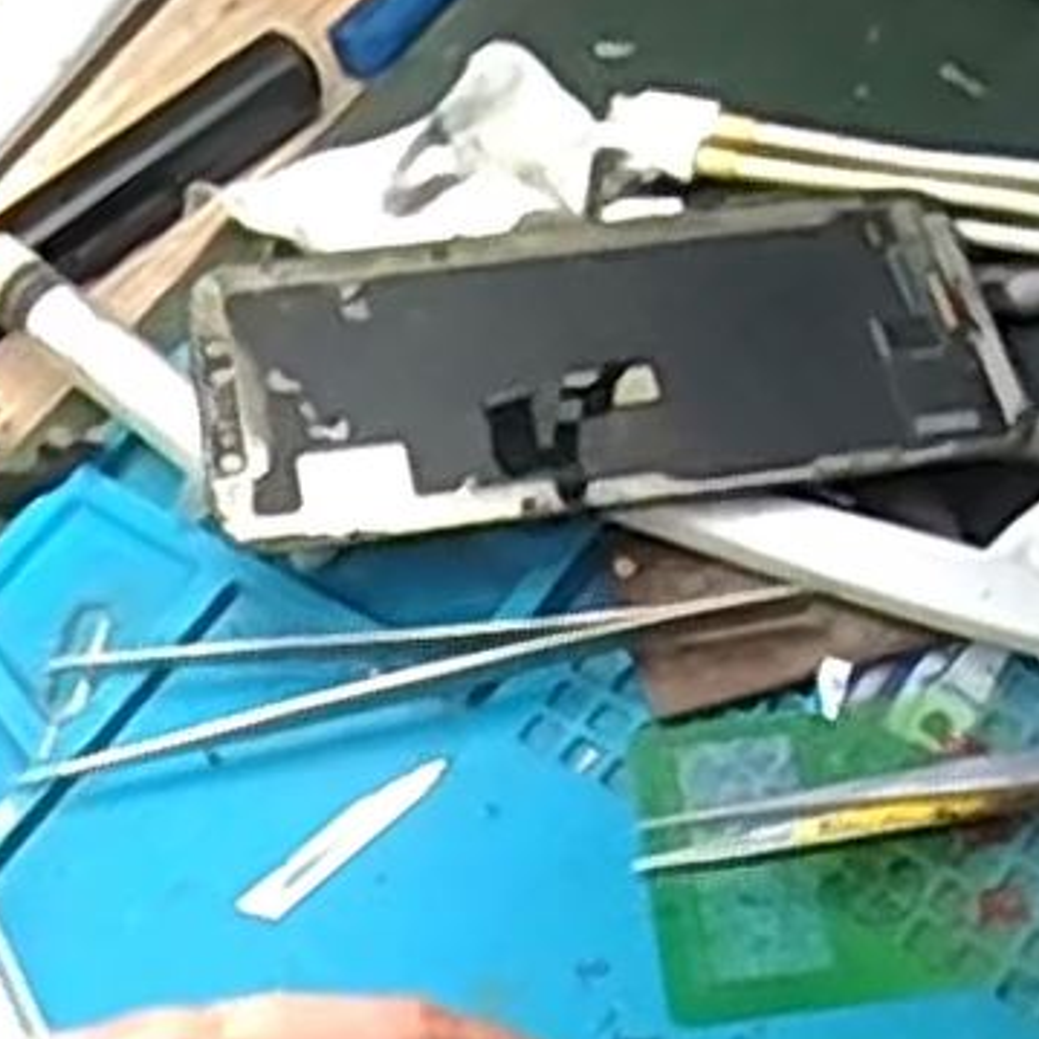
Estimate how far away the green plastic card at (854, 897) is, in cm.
35.2
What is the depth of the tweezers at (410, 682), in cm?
37.0
